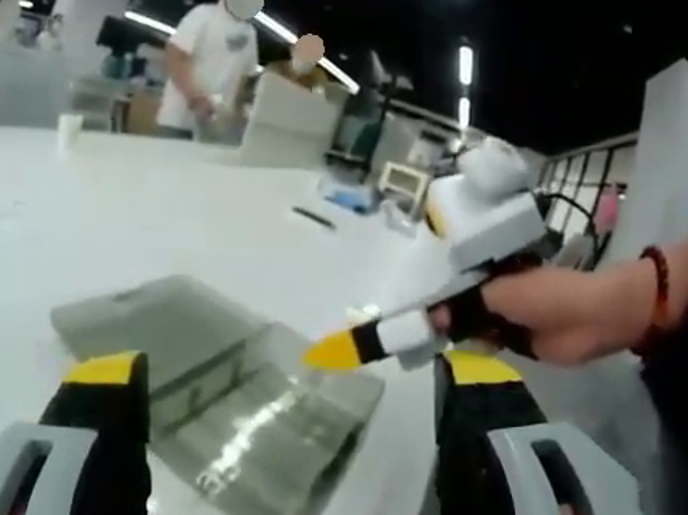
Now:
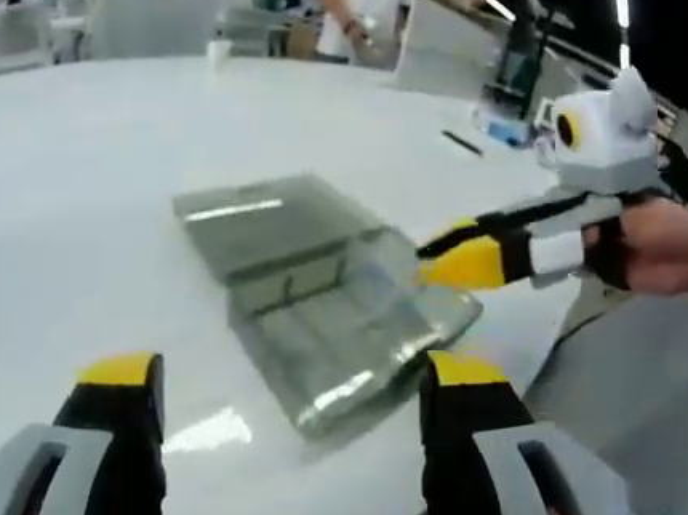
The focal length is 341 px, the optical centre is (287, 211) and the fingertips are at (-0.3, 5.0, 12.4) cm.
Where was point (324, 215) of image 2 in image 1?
[213, 320]
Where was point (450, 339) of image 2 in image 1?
[366, 419]
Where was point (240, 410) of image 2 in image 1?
out of view
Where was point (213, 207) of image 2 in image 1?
[95, 319]
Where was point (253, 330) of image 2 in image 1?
[171, 446]
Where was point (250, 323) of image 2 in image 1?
[165, 440]
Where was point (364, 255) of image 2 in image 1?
[256, 354]
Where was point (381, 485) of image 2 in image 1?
out of view
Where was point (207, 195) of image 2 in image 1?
[85, 307]
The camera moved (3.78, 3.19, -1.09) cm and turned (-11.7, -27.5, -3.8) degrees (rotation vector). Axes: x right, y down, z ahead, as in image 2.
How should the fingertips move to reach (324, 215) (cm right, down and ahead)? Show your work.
In image 1: (213, 320)
Lens distortion: too large to triangulate
Depth by eye ≈ 33.9 cm
Right of the camera = (x − centre x) × depth ÷ focal length = (324 − 287) × 33.9 ÷ 341 = 3.7 cm
Down from the camera = (y − centre y) × depth ÷ focal length = (215 − 211) × 33.9 ÷ 341 = 0.4 cm
From the fingertips = (right, down, depth) − fingertips = (3.7, 0.4, 33.9) − (-0.3, 5.0, 12.4) = (4.0, -4.6, 21.5) cm
Between the fingers? no
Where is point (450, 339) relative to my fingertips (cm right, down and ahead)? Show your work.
In image 1: (366, 419)
Lens distortion: too large to triangulate
Depth by eye ≈ 20.6 cm
Right of the camera ≈ 11.3 cm
Down from the camera ≈ 8.9 cm
From the fingertips = (right, down, depth) − fingertips = (11.3, 8.9, 20.6) − (-0.3, 5.0, 12.4) = (11.6, 3.9, 8.2) cm
Between the fingers? no
